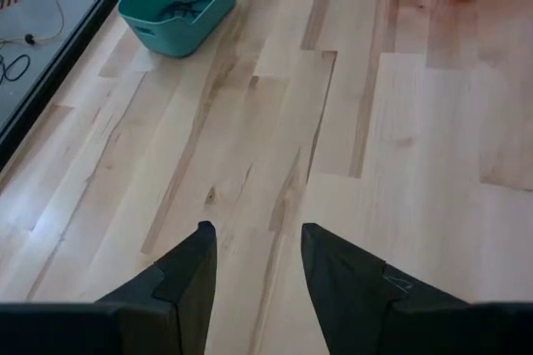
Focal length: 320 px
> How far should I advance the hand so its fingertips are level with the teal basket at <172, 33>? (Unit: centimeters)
30.8 centimeters
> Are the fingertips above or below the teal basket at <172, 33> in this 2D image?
Below
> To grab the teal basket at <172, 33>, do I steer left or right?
Left
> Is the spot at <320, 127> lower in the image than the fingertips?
No
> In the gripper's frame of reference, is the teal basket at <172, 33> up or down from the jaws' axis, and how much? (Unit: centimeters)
Up 9.0 centimeters
